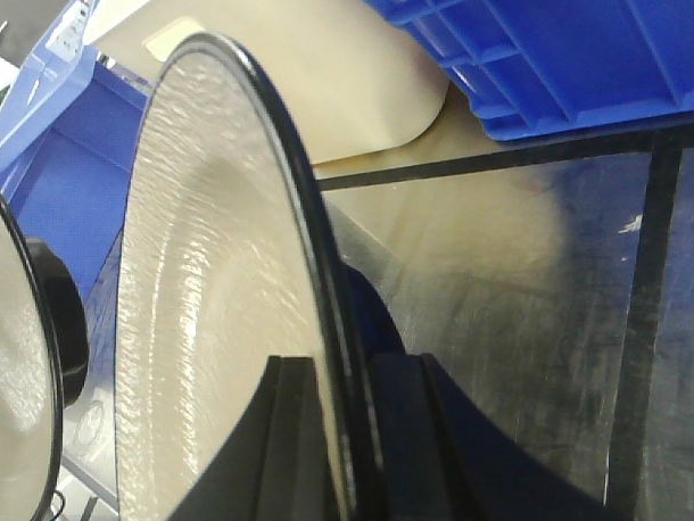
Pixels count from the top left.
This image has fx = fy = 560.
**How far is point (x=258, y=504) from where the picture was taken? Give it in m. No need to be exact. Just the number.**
0.07

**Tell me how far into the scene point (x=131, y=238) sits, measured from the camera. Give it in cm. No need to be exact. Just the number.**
24

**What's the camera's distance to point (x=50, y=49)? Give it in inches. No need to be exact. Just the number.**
33

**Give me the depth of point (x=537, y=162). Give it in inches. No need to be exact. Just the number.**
16

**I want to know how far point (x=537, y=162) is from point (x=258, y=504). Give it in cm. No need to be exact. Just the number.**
38

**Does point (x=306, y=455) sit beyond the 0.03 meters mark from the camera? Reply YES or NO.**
YES

